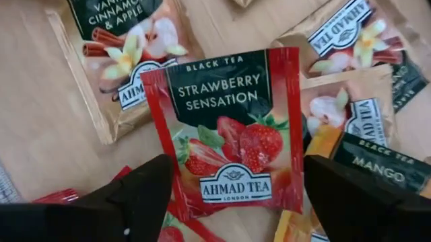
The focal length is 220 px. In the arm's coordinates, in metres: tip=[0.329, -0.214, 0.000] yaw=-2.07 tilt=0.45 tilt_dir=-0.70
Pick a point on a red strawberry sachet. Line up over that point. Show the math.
Red strawberry sachet: pixel (229, 134)
Going straight down, the gripper lands at: (237, 159)
Gap right in the image ≈ -0.007 m
Gap up in the image ≈ 0.012 m
Image right, in the arm's axes = (cos(yaw), sin(yaw)) = (cos(-2.07), sin(-2.07)) = (-0.479, -0.878)
Image up, in the arm's axes = (-sin(yaw), cos(yaw)) = (0.878, -0.479)
Move = gap right × image right + gap up × image up = -0.007 × (-0.479, -0.878) + 0.012 × (0.878, -0.479) = (0.014, 0.000) m
New position = tip + move = (0.329, -0.214) + (0.014, 0.000) = (0.343, -0.214) m
Distance to move = √(0.014² + 0.000²) = 0.014 m
Lined up before the move (within 0.02 m)? 0.014 < 0.02, so yes
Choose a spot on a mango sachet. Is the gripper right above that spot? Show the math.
Mango sachet: pixel (377, 165)
Going straight down, the gripper lands at: (237, 159)
Gap right in the image ≈ 0.072 m
Gap up in the image ≈ -0.003 m
Image right, in the arm's axes = (cos(yaw), sin(yaw)) = (cos(-2.07), sin(-2.07)) = (-0.479, -0.878)
Image up, in the arm's axes = (-sin(yaw), cos(yaw)) = (0.878, -0.479)
Move = gap right × image right + gap up × image up = 0.072 × (-0.479, -0.878) + (-0.003) × (0.878, -0.479) = (-0.037, -0.062) m
New position = tip + move = (0.329, -0.214) + (-0.037, -0.062) = (0.292, -0.276) m
Distance to move = √((-0.037)² + (-0.062)²) = 0.072 m
Lined up (within 0.02 m)? 0.072 ≥ 0.02, so no
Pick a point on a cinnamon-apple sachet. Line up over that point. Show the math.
Cinnamon-apple sachet: pixel (121, 54)
Going straight down, the gripper lands at: (237, 159)
Gap right in the image ≈ -0.057 m
Gap up in the image ≈ 0.051 m
Image right, in the arm's axes = (cos(yaw), sin(yaw)) = (cos(-2.07), sin(-2.07)) = (-0.479, -0.878)
Image up, in the arm's axes = (-sin(yaw), cos(yaw)) = (0.878, -0.479)
Move = gap right × image right + gap up × image up = -0.057 × (-0.479, -0.878) + 0.051 × (0.878, -0.479) = (0.072, 0.026) m
New position = tip + move = (0.329, -0.214) + (0.072, 0.026) = (0.401, -0.188) m
Distance to move = √(0.072² + 0.026²) = 0.077 m
Lined up before the move (within 0.02 m)? 0.077 ≥ 0.02, so no
